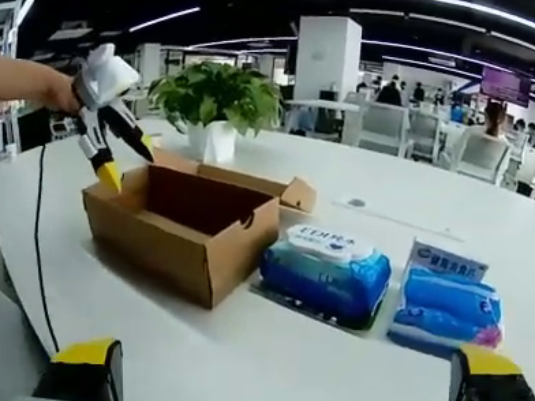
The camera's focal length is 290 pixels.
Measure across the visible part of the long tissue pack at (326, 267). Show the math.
True size ≈ 10.0 cm
Opposite edges: (309, 311), (340, 234)
Apparent size = √((340 − 309)² + (311 − 234)²) = 83 px
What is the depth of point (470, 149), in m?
1.916
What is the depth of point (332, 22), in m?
4.896
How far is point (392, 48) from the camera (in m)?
5.289
